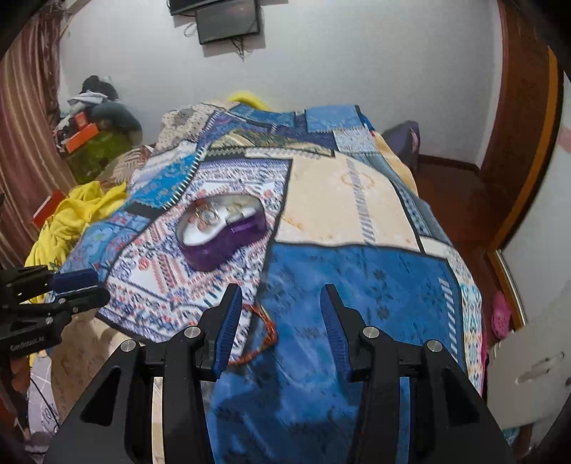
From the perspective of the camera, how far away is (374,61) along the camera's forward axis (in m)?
0.999

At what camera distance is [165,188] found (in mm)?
340

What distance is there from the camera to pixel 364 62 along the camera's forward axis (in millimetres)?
1023

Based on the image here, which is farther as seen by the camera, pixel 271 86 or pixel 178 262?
pixel 271 86

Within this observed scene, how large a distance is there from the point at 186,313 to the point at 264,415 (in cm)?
10.9

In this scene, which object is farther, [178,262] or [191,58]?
[191,58]

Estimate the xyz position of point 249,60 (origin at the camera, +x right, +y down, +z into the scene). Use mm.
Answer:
(-188, -1138, 1086)

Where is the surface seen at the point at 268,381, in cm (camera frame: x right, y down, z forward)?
(-0.7, 10.4, 13.4)

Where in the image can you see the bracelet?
(266,332)

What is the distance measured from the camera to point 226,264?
0.713 ft

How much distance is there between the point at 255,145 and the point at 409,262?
0.327m

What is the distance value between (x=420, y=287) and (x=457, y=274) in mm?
72

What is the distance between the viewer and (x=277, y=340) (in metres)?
0.156

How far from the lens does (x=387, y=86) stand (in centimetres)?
111.4

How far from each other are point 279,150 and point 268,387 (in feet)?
1.173

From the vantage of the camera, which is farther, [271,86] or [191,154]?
[271,86]

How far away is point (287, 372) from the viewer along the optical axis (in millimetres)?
136

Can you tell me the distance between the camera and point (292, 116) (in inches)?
31.29
